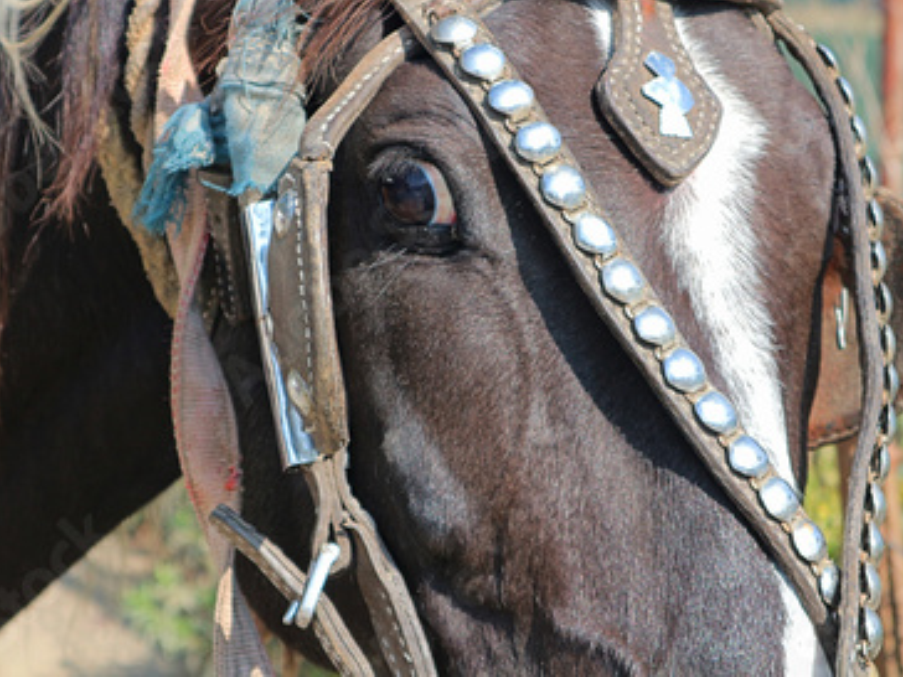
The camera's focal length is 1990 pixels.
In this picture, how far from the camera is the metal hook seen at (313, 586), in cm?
89 cm
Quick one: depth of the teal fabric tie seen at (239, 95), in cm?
91 cm
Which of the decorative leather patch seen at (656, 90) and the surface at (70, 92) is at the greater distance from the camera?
The surface at (70, 92)
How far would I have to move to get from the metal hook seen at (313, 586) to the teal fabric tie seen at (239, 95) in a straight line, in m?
0.22 m
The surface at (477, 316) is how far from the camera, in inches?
34 in
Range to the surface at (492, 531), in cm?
86 cm
